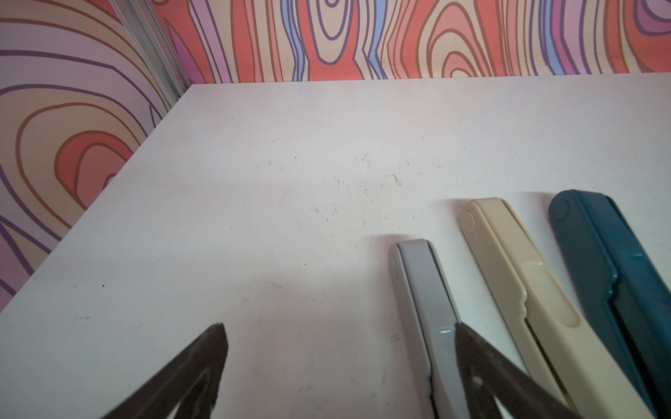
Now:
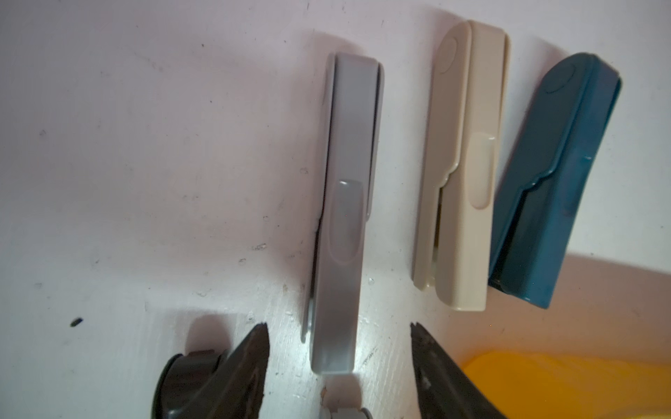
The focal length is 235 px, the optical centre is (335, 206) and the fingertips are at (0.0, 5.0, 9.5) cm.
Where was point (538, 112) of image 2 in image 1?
[565, 235]
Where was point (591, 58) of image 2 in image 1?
[572, 192]
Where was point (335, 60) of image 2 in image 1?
[398, 246]
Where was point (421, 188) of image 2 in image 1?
[506, 326]
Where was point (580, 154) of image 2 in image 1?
[627, 253]
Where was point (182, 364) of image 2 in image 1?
out of view
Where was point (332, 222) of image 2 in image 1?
[443, 374]
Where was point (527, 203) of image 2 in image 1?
[621, 311]
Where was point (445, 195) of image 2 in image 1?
[533, 324]
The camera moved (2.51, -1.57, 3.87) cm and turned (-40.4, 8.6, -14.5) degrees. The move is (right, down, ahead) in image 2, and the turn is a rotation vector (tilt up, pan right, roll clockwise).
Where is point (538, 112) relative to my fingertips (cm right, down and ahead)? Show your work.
Same point in image 1: (565, 235)
Lens distortion: small
Corrected for the turn = (565, 235) rotated by (40.4, -8.6, 14.5) degrees = (527, 118)
Disparity in x = 527 - 538 = -11 px
Pixels from centre = 527 - 335 = 192 px
Depth = (focal length · move right - pixels from centre · move ahead) / disparity = (235 · 2.51 - 192 · 3.87) / (-11) = (589.85 - 743.04) / (-11) = -153.19 / (-11) = 13.9 cm
Right of the camera ≈ 12.1 cm
Down from the camera ≈ -5.2 cm
Offset = (right, down, depth) - fingertips = (12.1, -5.2, 13.9) - (0.0, 5.0, 9.5) = (12.1, -10.2, 4.4) cm
Between the fingers? no
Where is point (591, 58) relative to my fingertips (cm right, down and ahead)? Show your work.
Same point in image 1: (572, 192)
Lens distortion: small, but non-square pixels can throw off triangulation
Depth ≈ 13.2 cm
Right of the camera ≈ 14.4 cm
Down from the camera ≈ -7.8 cm
Offset = (right, down, depth) - fingertips = (14.4, -7.8, 13.2) - (0.0, 5.0, 9.5) = (14.4, -12.8, 3.7) cm
Between the fingers? no
